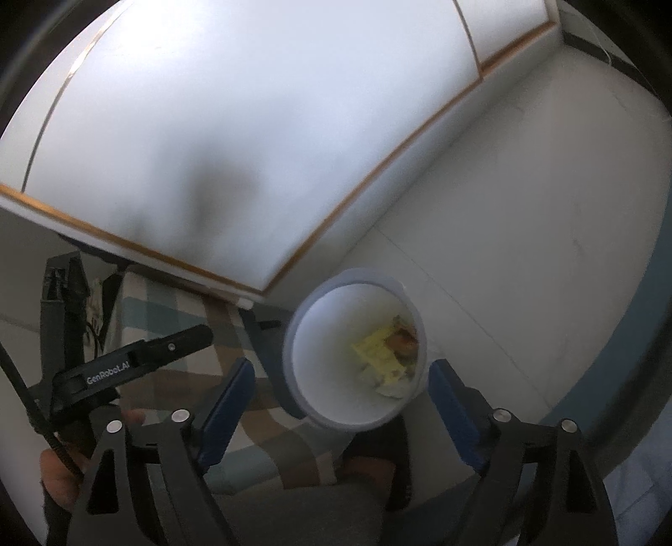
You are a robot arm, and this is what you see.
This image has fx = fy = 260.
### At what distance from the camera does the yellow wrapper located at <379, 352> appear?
around 17.4 inches

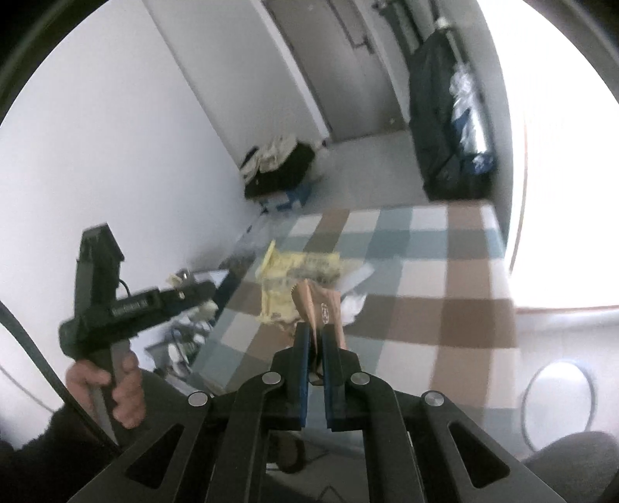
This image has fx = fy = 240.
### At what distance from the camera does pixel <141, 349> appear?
around 33.0 inches

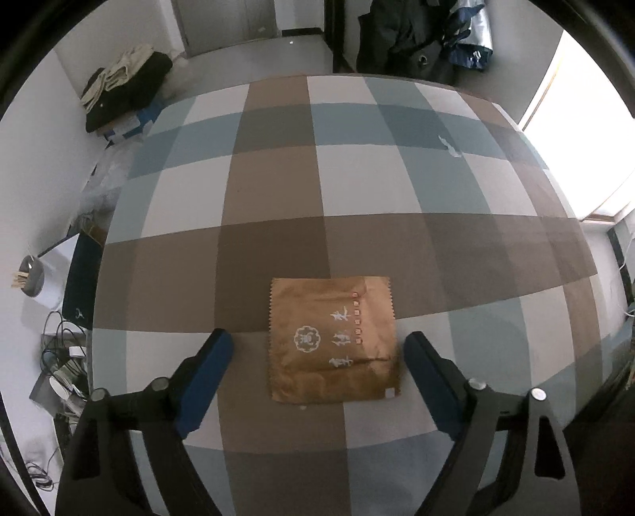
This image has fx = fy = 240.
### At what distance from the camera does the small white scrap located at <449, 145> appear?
around 6.5 inches

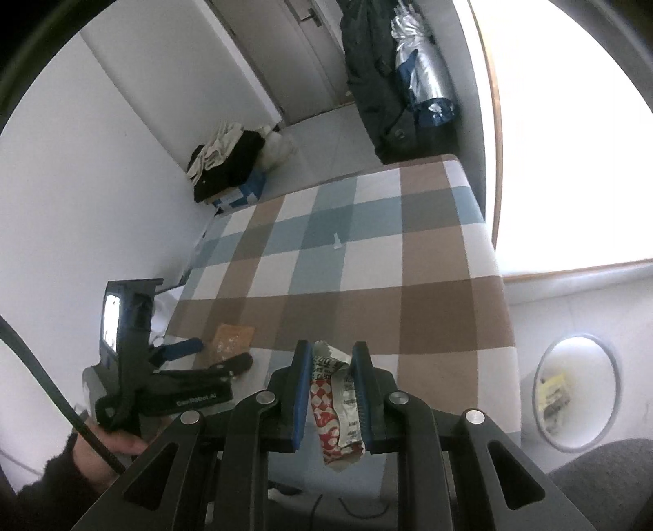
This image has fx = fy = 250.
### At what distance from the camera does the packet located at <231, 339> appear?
around 10.5 inches

